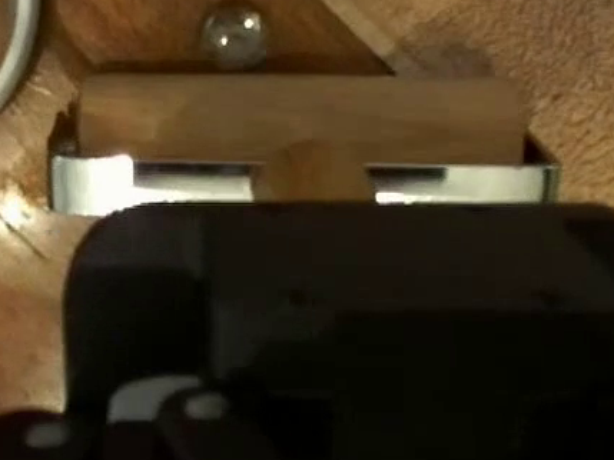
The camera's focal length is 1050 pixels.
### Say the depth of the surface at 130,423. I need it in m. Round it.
The camera is separated from the surface at 130,423 by 0.13 meters.

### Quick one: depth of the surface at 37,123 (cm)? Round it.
Measured from the camera, the surface at 37,123 is 30 centimeters away.

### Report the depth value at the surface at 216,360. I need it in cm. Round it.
From where the picture was taken, the surface at 216,360 is about 13 centimeters away.

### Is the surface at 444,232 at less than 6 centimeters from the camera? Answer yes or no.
No

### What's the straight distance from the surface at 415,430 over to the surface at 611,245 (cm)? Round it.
The Euclidean distance from the surface at 415,430 to the surface at 611,245 measures 5 centimeters.

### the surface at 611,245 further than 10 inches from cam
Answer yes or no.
No

